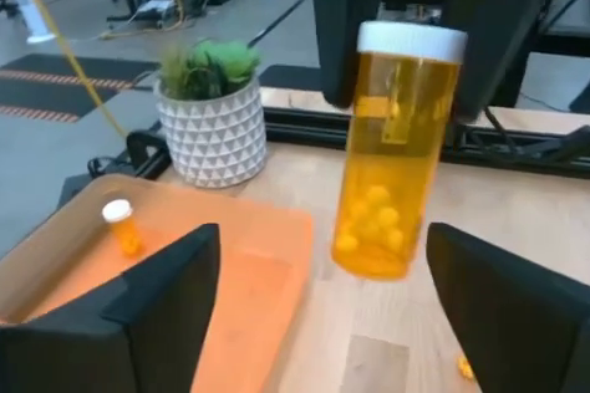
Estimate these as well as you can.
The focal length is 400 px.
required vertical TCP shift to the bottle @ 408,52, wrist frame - 50 mm up
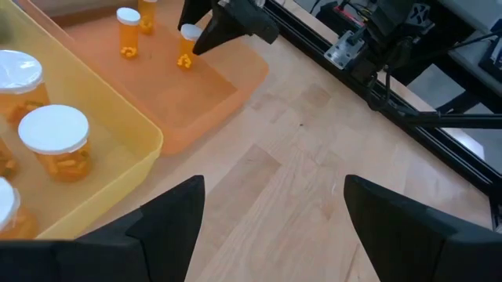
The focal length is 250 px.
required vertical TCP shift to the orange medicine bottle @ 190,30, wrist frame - 81 mm up
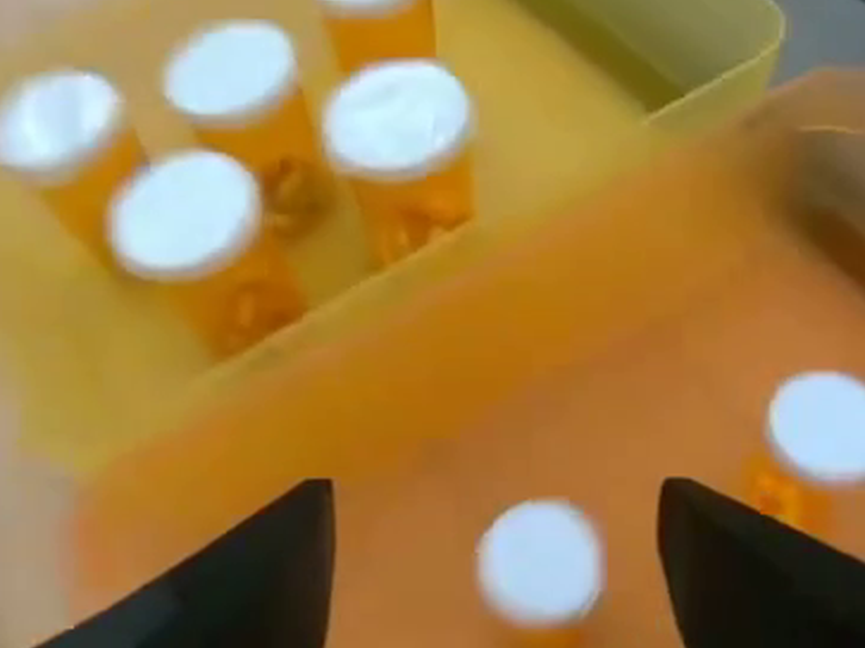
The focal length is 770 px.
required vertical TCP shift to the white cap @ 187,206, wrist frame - 23 mm up
